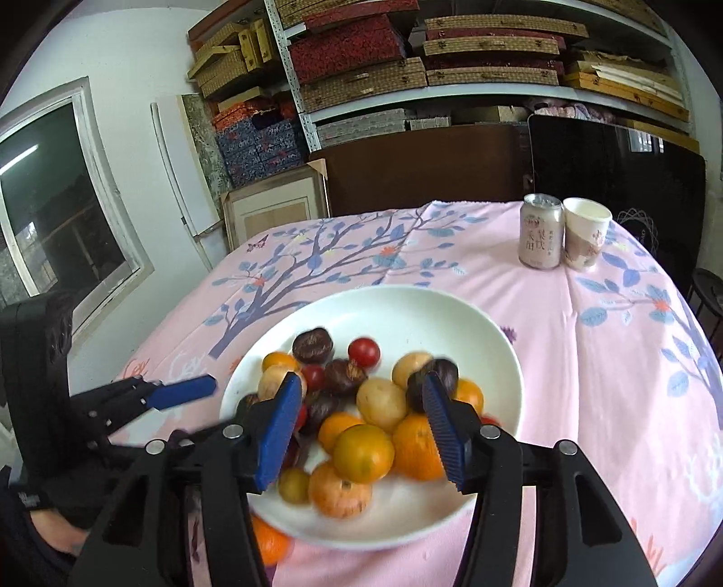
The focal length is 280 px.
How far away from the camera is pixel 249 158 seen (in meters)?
1.281

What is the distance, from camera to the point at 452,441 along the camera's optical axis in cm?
7.9

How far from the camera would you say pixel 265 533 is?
132 millimetres

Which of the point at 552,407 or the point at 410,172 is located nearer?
the point at 552,407

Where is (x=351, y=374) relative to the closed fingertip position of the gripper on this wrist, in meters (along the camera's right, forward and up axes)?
(-0.011, 0.090, -0.017)

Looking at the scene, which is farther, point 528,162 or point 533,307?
point 528,162

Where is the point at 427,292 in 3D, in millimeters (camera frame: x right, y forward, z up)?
(66, 283, 16)

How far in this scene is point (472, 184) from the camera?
0.964m

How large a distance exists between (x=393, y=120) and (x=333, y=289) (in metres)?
0.959

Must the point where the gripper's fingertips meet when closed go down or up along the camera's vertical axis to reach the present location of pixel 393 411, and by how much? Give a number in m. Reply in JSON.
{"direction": "down", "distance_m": 0.034}

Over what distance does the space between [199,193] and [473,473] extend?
164.1cm

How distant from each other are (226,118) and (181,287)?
976 millimetres

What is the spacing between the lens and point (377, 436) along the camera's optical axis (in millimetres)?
149

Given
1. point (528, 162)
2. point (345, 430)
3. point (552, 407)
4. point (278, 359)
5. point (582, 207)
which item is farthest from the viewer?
point (528, 162)

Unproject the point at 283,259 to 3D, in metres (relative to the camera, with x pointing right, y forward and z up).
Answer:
(-0.154, 0.514, 0.093)

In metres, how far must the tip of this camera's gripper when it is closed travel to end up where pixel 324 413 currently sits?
0.082

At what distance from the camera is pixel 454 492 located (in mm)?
141

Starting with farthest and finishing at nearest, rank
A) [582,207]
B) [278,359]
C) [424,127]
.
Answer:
[424,127], [582,207], [278,359]

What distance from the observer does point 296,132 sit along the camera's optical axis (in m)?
1.130

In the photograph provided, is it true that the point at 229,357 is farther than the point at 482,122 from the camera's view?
No

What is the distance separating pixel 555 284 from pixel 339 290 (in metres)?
0.295

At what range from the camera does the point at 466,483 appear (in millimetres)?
63

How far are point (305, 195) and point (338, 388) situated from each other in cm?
113.8

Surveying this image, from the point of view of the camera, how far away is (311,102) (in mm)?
951

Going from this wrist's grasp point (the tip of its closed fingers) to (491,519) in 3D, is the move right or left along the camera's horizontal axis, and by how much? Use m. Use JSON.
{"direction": "right", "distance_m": 0.028}

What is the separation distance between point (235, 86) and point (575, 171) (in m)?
1.665

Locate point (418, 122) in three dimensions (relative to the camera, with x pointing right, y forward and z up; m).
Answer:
(0.226, 0.942, 0.762)
